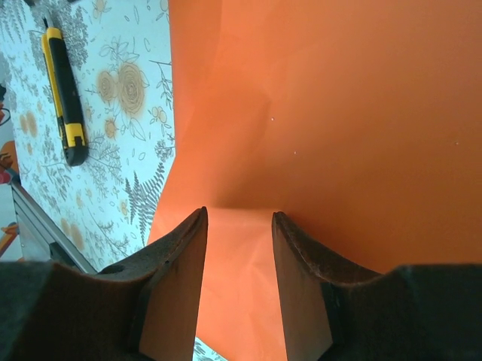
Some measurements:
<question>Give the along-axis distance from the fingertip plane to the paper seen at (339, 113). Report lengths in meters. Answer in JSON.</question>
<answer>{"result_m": 0.022}</answer>
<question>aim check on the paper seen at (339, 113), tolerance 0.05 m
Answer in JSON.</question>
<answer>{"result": false}</answer>
